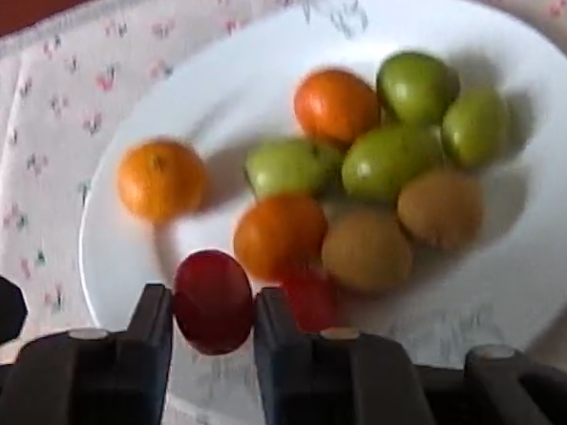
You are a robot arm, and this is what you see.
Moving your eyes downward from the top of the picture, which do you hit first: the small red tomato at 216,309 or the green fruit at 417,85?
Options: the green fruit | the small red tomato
the green fruit

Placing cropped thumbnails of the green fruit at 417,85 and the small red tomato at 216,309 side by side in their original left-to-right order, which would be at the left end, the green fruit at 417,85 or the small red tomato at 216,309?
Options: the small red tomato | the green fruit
the small red tomato

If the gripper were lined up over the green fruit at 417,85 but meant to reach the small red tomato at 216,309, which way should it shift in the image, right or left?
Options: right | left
left

